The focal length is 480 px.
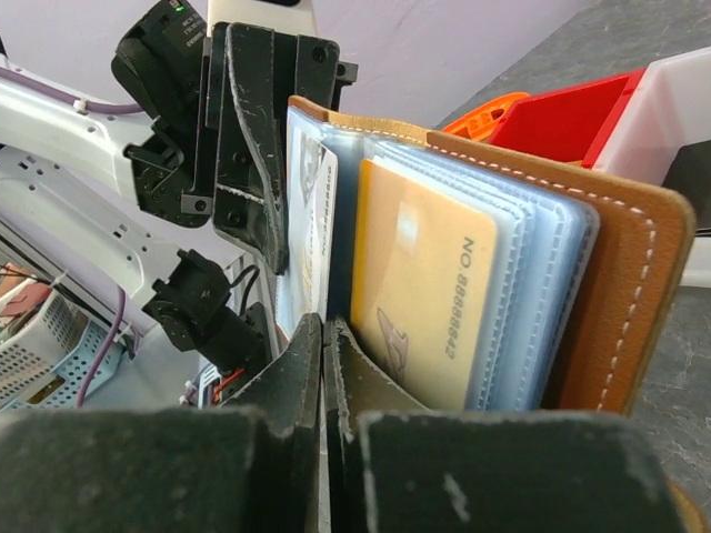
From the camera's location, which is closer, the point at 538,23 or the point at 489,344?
the point at 489,344

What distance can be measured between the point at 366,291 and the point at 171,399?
58.6 cm

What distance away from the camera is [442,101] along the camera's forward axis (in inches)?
32.53

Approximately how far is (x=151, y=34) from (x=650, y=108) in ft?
1.166

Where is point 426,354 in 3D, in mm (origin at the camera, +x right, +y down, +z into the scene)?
(16, 20, 108)

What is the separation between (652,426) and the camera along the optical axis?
0.906 ft

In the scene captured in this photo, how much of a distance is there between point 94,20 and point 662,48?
71.2 centimetres

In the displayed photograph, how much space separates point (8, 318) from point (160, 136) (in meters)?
0.726

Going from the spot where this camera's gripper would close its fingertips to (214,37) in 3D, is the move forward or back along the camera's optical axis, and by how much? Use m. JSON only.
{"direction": "forward", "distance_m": 0.076}

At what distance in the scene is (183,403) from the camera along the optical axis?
0.595 metres

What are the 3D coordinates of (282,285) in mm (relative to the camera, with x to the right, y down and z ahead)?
(-29, 8, 192)

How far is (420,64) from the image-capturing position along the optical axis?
2.601 ft

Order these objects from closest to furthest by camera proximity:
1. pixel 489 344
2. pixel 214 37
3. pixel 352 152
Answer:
pixel 489 344
pixel 352 152
pixel 214 37

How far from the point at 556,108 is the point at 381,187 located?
39.5 centimetres

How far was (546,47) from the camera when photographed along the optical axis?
72.2cm

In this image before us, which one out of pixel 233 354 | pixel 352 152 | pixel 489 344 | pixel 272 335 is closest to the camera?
pixel 489 344

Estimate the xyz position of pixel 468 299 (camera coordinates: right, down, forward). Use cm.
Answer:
(2.1, 0.6, 9.3)

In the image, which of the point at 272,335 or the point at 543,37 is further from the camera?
the point at 543,37

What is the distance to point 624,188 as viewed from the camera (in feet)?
0.244

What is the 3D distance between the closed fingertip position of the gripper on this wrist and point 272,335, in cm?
45.9

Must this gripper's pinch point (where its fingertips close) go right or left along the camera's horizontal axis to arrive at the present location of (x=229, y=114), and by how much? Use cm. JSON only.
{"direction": "left", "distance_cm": 5.1}

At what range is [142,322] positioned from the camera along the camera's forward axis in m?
0.858

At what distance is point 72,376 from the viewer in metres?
0.769

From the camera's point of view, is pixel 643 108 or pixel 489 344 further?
pixel 643 108

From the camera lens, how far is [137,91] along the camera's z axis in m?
0.300

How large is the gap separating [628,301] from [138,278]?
47.6cm

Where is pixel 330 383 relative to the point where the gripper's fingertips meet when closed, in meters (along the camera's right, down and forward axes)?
(0.005, 0.005, -0.057)
